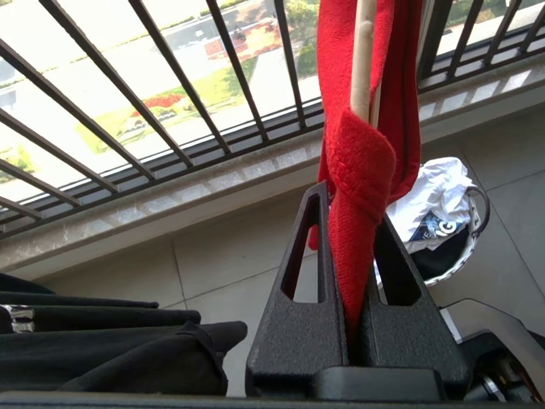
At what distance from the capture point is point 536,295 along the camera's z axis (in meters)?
1.193

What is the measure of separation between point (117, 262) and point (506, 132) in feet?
5.459

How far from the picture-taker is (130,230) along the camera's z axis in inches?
54.86

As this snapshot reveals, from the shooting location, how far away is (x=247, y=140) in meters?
1.261

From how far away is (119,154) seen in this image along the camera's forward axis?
1.208 metres

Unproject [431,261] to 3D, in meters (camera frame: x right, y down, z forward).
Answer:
(0.447, 0.159, 0.999)

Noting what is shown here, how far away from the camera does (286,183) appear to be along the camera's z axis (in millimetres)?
1370

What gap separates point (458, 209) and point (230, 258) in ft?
2.792

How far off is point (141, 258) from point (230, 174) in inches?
21.87

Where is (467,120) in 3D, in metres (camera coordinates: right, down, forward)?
(0.721, -0.313, 1.304)

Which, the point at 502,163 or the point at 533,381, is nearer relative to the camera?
the point at 533,381

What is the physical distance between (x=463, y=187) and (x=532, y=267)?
530 millimetres

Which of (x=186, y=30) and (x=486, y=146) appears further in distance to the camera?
(x=486, y=146)

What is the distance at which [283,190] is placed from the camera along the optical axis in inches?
54.45

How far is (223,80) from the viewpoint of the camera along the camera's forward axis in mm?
1030

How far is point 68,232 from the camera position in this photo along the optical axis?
51.91 inches
